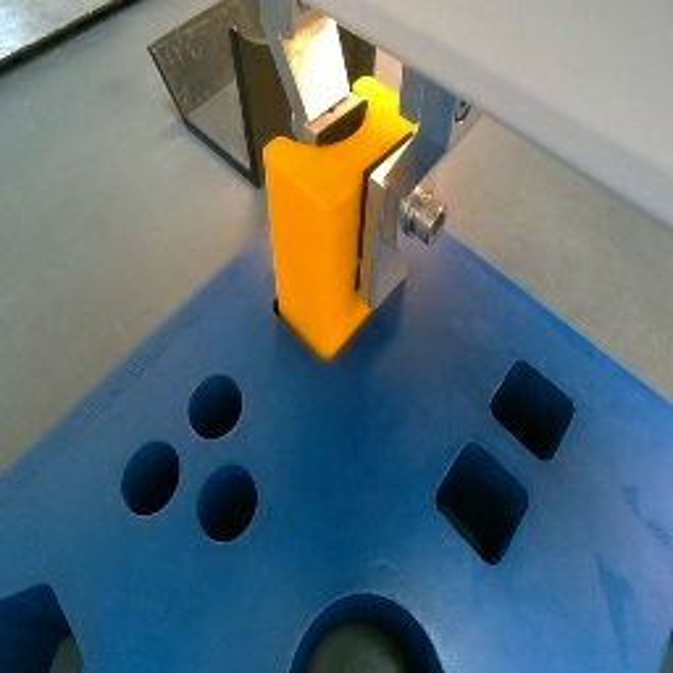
I want the depth gap: how far behind pixel 119,637 is pixel 208,40? I need it in inches.
Answer: 7.1
How far from the camera would you say pixel 64,124 is? I need it in inches.
Answer: 11.8
Not the pixel distance, the real one: how far is pixel 114,67 from pixel 500,587? I need it in inches.
Answer: 14.9
what is distance of pixel 114,67 to the camera
I need it in inches.
Answer: 13.0
Give the depth of pixel 500,587 relative to the camera. I need it in inches.
Answer: 4.6
Any idea how far pixel 403,640 is from pixel 208,40? I need it in inches.
Answer: 12.0
I want to know how far pixel 314,482 is from pixel 119,637. I need it in inches.
Answer: 2.5
